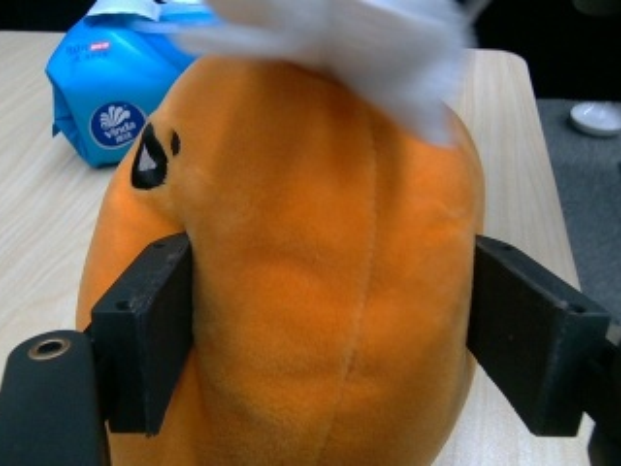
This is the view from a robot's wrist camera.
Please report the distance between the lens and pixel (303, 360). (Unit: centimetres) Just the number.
7.8

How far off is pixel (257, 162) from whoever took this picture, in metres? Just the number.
0.082

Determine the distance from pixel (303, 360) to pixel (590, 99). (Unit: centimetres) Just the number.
158.3

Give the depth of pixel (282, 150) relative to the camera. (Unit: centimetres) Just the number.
8.2

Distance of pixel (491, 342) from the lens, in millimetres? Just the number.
88

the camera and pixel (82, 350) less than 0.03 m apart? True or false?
False

